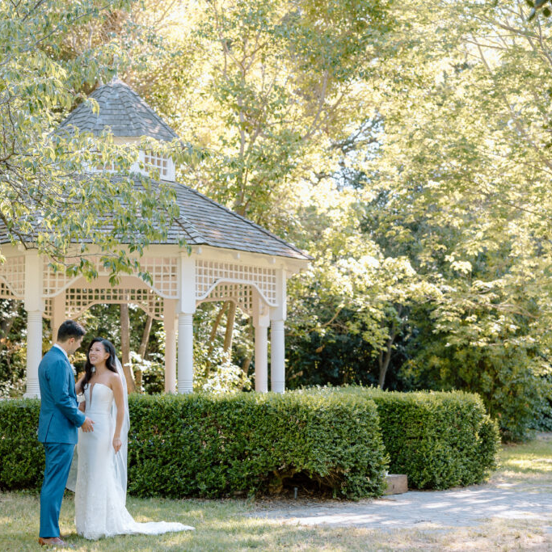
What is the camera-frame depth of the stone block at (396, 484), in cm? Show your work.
Edge pixels: (384, 490), (408, 490)
Physical span parallel to the image plane ≈ 31.0 cm
Span in the image = 408 - 384 = 24 px
Focal length ≈ 790 px
Distance from the camera = focal length × physical span / span in the image = 790 × 31.0 / 24 = 1020.4 cm
